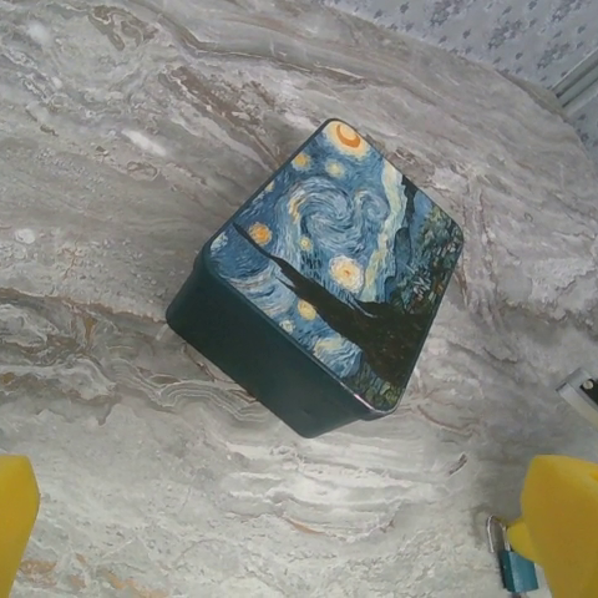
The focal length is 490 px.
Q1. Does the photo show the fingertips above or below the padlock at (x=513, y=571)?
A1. above

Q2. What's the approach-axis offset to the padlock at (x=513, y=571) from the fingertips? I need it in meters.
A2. 0.142 m

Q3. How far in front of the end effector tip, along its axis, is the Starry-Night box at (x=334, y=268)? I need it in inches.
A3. 7.3 in

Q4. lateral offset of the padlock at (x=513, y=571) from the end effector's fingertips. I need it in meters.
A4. right by 0.156 m

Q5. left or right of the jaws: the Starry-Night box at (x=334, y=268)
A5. right

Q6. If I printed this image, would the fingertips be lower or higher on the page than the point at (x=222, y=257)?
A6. lower

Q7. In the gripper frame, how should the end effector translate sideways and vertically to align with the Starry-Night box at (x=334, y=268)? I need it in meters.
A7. right by 0.032 m / down by 0.031 m

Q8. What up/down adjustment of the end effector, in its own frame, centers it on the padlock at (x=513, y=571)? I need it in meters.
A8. down by 0.226 m

